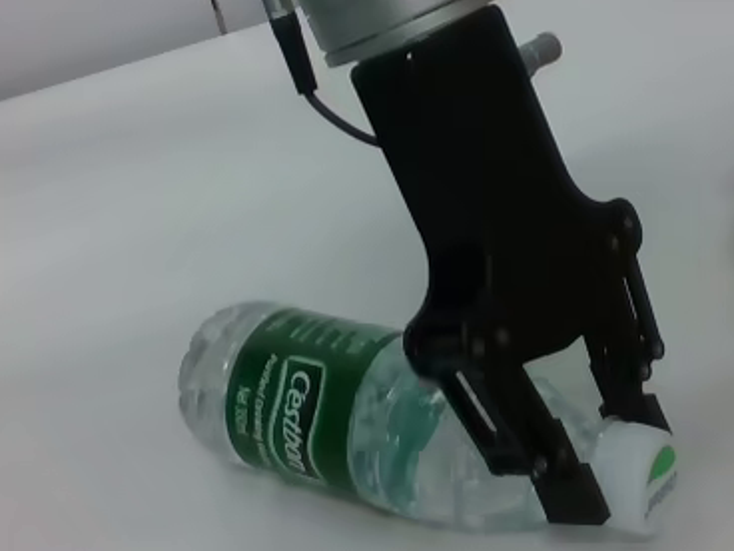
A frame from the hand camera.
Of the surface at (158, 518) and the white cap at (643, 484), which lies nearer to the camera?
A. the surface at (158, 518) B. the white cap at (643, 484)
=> B
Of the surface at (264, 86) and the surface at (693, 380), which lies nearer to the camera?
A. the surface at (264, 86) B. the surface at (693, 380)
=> B
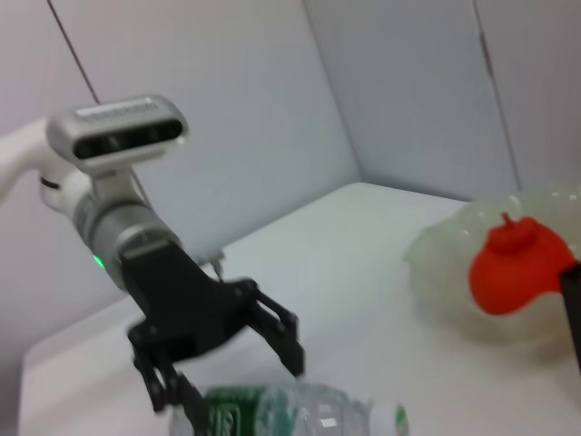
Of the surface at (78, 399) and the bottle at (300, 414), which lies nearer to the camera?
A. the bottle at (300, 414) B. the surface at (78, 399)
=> A
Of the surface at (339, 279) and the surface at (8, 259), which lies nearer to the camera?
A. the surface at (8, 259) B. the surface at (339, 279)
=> B
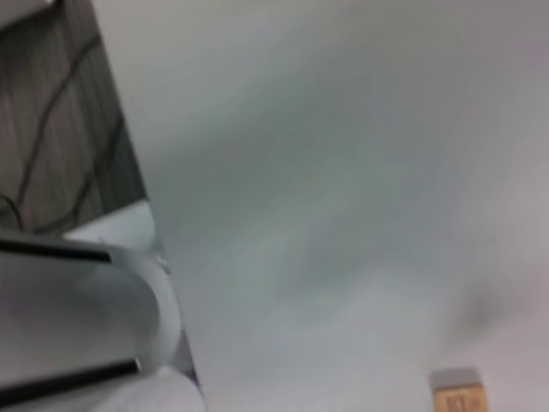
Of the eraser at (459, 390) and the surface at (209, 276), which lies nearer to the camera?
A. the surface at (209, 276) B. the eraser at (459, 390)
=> B
